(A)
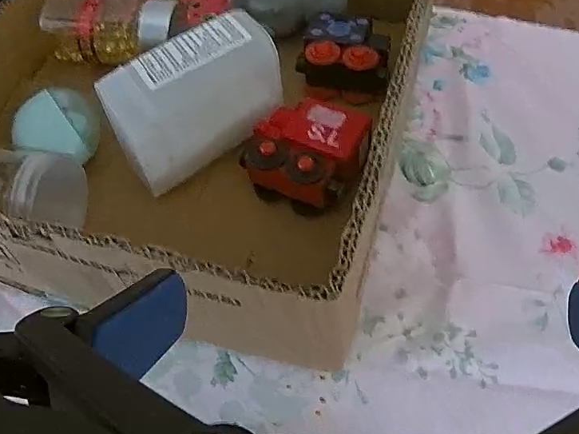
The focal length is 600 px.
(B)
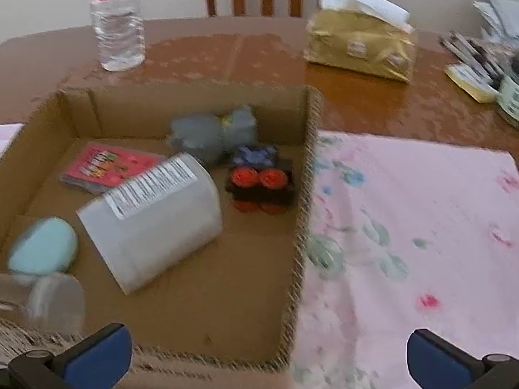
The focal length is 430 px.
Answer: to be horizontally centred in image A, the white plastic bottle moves right.
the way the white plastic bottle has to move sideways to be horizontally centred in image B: right.
